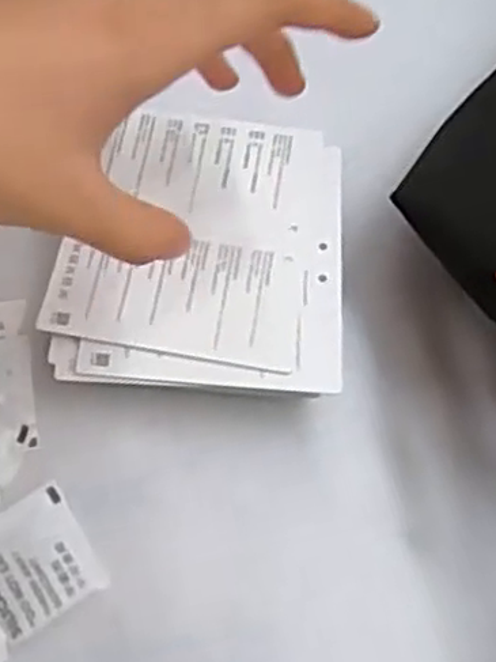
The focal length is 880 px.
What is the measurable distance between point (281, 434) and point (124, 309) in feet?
0.233

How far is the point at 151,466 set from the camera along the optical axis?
31.2cm

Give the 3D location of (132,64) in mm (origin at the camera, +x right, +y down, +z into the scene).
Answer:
(-28, -65, 207)

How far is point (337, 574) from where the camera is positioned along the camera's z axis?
304 millimetres

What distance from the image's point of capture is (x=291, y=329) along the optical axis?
0.312 meters

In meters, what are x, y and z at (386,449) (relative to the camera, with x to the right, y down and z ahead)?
(0.048, 0.040, 0.321)

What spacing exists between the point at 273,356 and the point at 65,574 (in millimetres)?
98

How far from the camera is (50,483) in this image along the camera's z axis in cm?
30.7

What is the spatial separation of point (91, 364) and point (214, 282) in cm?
5.3

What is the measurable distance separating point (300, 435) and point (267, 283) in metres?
0.055

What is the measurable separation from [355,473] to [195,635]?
2.95 inches

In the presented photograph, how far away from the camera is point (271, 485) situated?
1.025 feet

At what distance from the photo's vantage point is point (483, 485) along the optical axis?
0.316 metres

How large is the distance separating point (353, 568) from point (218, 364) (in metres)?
0.079

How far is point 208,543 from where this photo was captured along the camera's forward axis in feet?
0.998

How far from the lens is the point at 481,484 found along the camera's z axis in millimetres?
316

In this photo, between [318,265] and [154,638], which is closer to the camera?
[154,638]

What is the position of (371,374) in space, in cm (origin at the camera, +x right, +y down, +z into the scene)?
(4.4, 1.5, 32.9)

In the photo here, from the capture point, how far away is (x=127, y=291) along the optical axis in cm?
31.5
